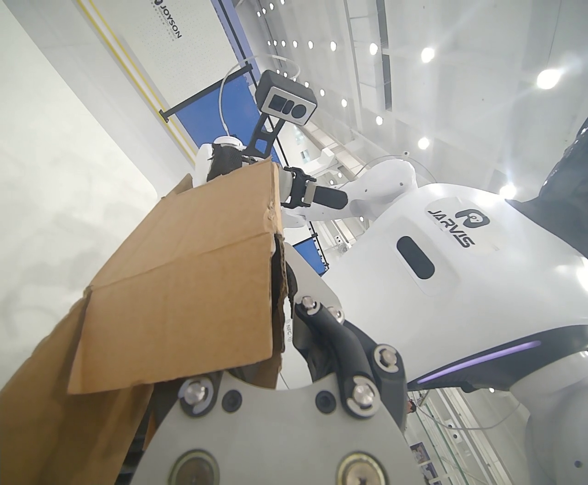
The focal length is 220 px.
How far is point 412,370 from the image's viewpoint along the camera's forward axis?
0.270m

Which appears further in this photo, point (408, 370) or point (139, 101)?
point (139, 101)

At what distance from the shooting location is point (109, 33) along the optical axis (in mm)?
1910

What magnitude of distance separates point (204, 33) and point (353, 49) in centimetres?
406.0

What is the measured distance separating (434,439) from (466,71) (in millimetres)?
7006

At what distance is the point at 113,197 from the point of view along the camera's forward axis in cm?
44.6

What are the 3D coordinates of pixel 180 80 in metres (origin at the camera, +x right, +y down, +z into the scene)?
(-1.113, -1.847, 2.335)

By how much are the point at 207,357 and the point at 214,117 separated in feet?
10.296

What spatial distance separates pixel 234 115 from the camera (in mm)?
2632

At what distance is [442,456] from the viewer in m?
4.127

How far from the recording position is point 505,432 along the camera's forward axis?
3637 millimetres

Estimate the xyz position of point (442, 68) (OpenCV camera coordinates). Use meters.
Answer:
(2.743, -3.039, 3.458)

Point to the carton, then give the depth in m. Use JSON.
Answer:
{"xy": [183, 284], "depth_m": 0.073}

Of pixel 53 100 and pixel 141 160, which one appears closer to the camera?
pixel 53 100

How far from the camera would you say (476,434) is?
12.990ft

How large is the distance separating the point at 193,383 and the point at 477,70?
5057 mm

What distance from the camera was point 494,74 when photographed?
284.8 cm

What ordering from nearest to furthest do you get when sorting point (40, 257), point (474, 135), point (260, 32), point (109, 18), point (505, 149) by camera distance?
point (40, 257) → point (109, 18) → point (505, 149) → point (474, 135) → point (260, 32)
